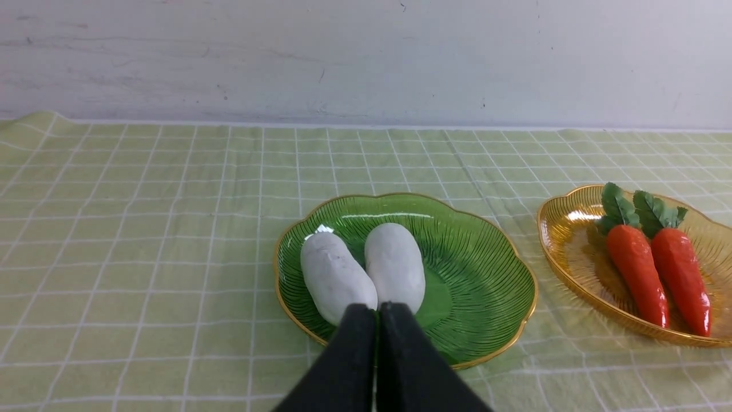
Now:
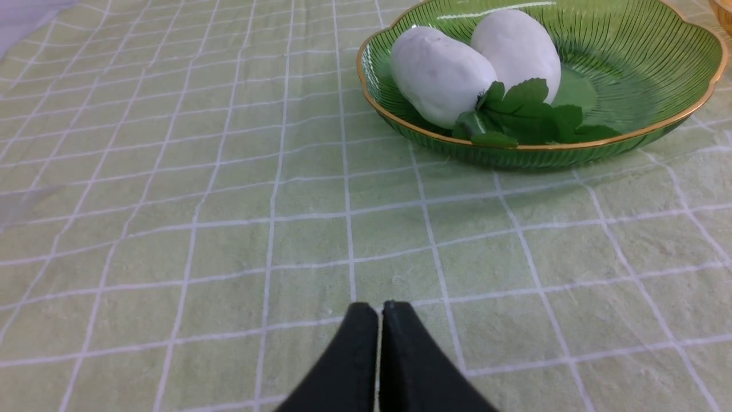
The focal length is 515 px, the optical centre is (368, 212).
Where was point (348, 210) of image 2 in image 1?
[249, 395]
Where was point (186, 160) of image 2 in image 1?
[112, 321]
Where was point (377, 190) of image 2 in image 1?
[274, 375]
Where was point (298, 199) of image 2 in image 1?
[208, 377]
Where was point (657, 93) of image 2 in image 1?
[495, 310]
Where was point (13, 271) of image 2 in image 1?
out of view
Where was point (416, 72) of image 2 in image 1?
[318, 282]
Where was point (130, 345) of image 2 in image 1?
out of view
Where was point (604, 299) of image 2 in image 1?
out of view
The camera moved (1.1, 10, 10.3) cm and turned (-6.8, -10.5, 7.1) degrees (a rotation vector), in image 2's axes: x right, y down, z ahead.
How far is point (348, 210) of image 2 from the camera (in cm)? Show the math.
Match in image 1: (249, 395)
Lens distortion: small
Without the rotation = (249, 395) rotated by (6.8, 10.5, -7.1) degrees = (366, 332)
Disparity in y = 332 − 210 = 122 px
Pixels from centre = 332 − 212 = 120 px
Depth = (focal length × move down − pixels from centre × move ahead) / disparity = (515 × 10 − 120 × 10.3) / 122 = (5150 − 1236) / 122 = 3914 / 122 = 32.1 cm
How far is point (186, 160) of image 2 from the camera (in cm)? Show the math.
Match in image 1: (112, 321)
Lens distortion: small
Without the rotation = (112, 321) rotated by (6.8, 10.5, -7.1) degrees = (235, 276)
Disparity in y = 276 − 160 = 116 px
Pixels from centre = 276 − 212 = 64 px
Depth = (focal length × move down − pixels from centre × move ahead) / disparity = (515 × 10 − 64 × 10.3) / 116 = (5150 − 659.2) / 116 = 4490.8 / 116 = 38.7 cm
